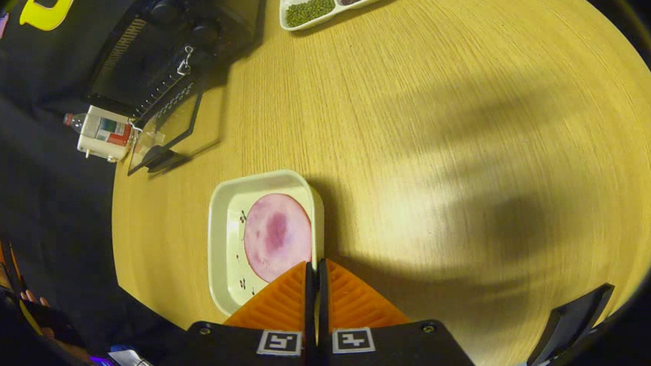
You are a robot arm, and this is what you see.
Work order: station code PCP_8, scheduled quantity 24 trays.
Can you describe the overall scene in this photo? A gripper reaches over a light wooden table towards a pale rectangular tray holding a round pink item. A black appliance with its door open stands at the upper left, and part of another container with small green items shows at the top. The area beyond the table on the left is dark.
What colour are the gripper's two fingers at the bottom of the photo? The gripper's fingers are orange.
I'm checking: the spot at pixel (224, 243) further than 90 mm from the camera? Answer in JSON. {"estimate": true}
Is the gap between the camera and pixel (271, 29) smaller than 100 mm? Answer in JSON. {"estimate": false}
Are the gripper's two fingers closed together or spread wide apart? The two fingers are closed together.
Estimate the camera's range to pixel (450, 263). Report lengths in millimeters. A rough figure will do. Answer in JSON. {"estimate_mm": 133}
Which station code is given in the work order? PCP_8
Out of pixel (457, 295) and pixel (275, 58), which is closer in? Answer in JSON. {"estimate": "pixel (457, 295)"}
